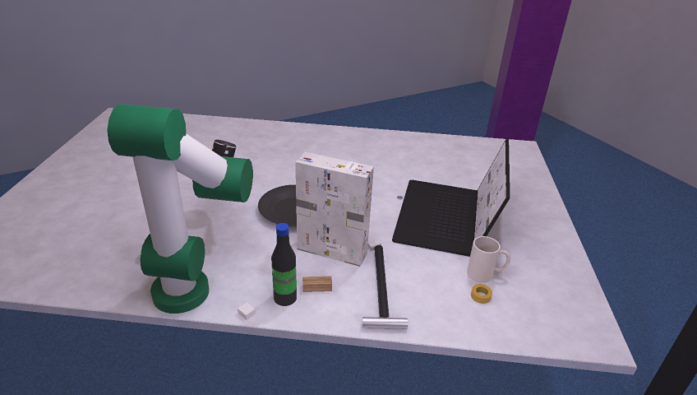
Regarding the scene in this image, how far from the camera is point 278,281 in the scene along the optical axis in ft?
4.124

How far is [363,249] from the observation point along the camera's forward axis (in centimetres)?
142.5

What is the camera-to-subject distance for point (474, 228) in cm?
158.1

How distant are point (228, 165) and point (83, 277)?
0.529 m

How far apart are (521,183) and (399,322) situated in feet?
2.837

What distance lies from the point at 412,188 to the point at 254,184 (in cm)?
54.7

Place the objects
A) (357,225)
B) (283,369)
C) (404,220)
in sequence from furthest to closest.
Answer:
(283,369) → (404,220) → (357,225)

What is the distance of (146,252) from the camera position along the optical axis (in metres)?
1.201

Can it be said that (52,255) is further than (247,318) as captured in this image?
Yes

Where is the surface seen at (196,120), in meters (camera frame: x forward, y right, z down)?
(2.167, -0.649, -0.327)

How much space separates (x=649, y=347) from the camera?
7.626ft

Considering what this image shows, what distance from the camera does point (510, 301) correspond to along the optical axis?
4.412 ft

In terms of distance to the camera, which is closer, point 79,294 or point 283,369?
point 79,294

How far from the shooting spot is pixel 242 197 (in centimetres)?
123.6

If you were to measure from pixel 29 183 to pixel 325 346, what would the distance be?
1.320 m

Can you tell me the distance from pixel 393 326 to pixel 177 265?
0.533m

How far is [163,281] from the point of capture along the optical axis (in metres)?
1.253

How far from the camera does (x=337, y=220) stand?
4.513ft

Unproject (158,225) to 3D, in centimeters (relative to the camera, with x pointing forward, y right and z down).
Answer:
(114.5, -42.8, 6.4)

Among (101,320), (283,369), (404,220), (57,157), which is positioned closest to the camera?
(404,220)

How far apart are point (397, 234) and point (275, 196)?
1.422 feet

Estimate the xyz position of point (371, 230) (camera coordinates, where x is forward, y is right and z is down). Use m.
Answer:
(1.576, 0.072, 0.103)
